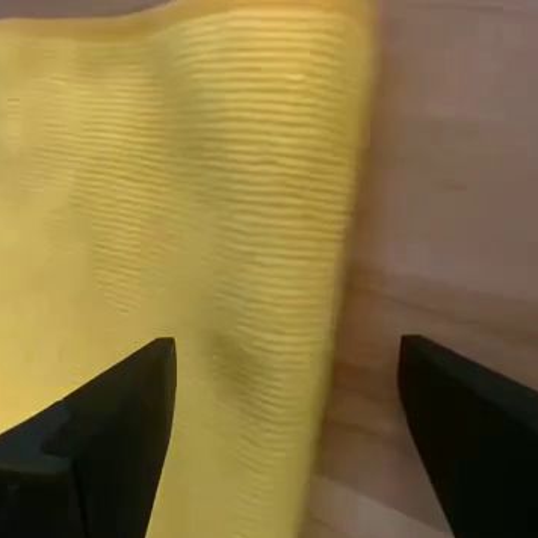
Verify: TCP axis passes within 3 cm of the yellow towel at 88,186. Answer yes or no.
No

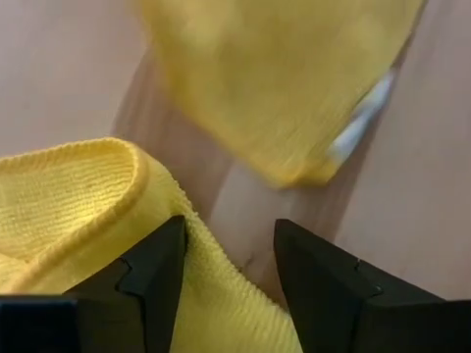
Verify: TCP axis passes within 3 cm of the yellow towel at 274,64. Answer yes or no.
No

